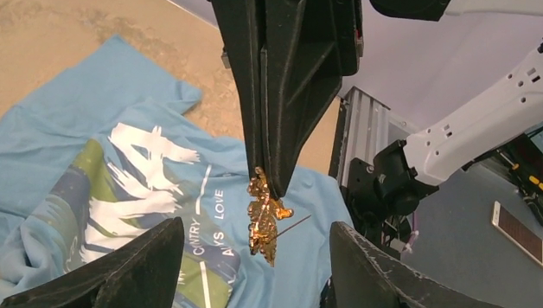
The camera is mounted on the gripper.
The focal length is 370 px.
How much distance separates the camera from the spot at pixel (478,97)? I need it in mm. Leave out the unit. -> 436
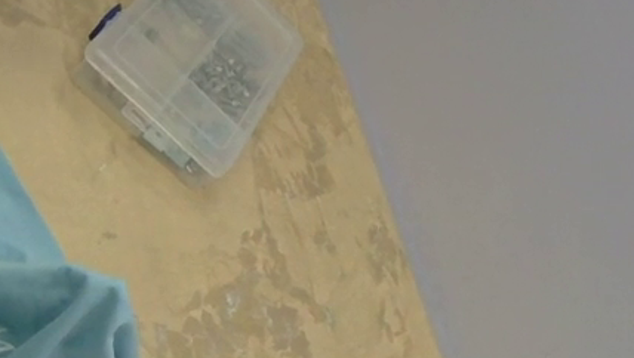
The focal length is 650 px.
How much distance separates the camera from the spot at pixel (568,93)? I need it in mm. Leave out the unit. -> 578
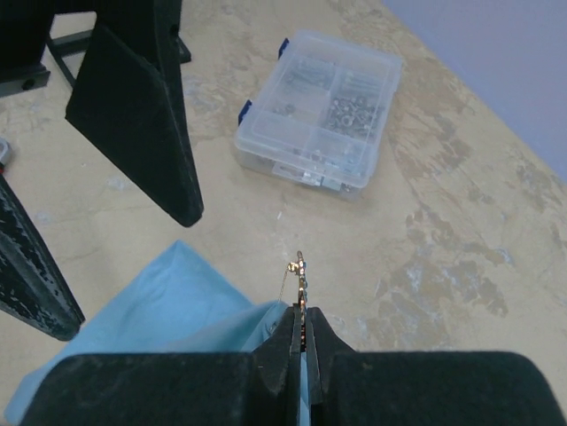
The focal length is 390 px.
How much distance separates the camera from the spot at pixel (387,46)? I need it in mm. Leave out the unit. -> 540
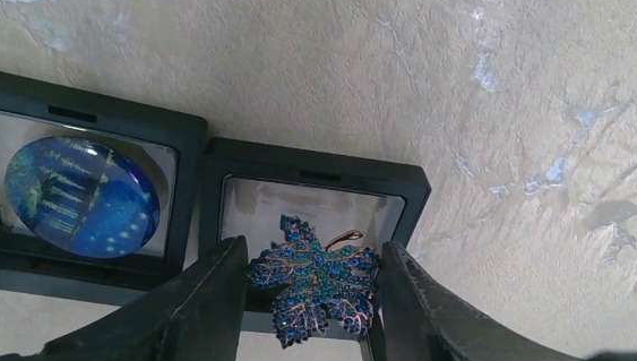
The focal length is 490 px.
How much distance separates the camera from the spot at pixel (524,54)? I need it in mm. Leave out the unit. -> 132
